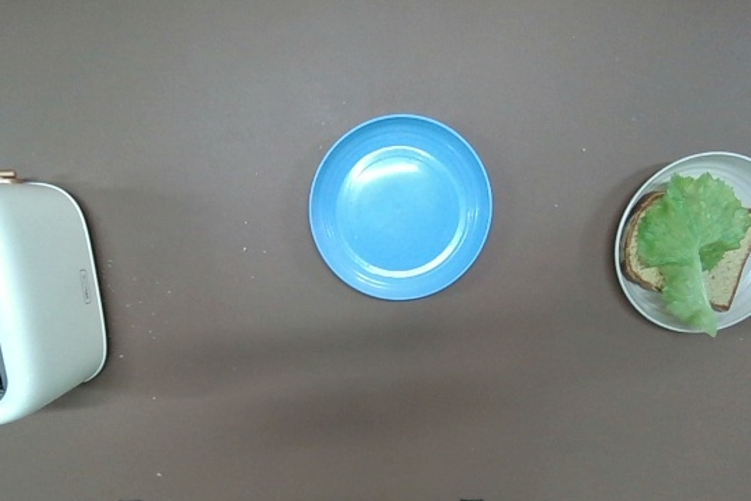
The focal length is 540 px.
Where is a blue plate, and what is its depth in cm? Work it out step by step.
Pixel: (402, 190)
Opposite edges: (400, 116), (400, 299)
Span in the image = 299 - 116 = 183 px
Physical span ≈ 19.7 cm
Distance from the camera = focal length × physical span / span in the image = 540 × 19.7 / 183 = 58.1 cm
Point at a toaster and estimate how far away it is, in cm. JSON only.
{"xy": [0, 242], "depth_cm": 45.7}
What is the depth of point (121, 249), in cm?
61.3
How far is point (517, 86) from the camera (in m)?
0.573
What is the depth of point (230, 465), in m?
0.663
